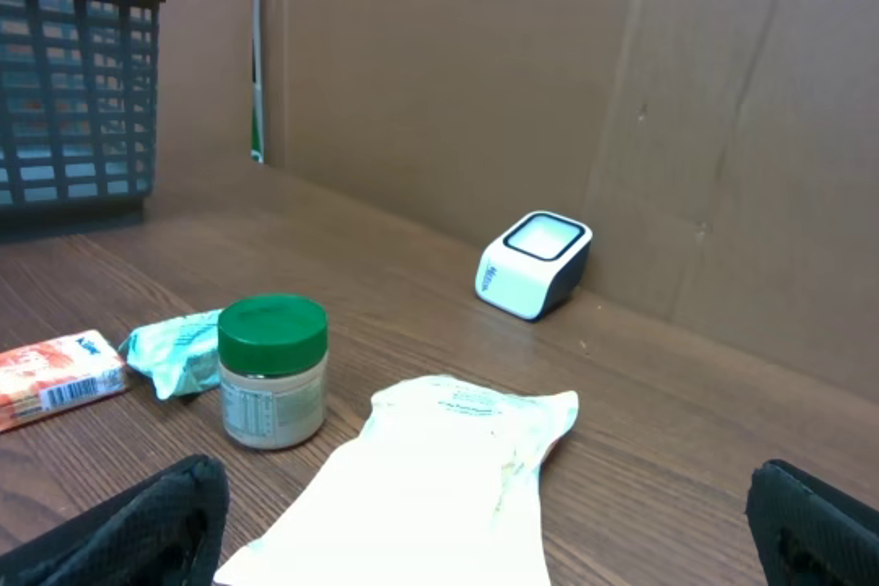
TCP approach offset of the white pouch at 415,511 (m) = 0.14
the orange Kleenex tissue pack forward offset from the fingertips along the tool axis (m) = 0.21
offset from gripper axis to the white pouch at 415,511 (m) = 0.05 to the left, then 0.16 down
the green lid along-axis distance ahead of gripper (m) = 0.22
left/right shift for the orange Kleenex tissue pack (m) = 0.29 to the left
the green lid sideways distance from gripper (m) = 0.14 to the left
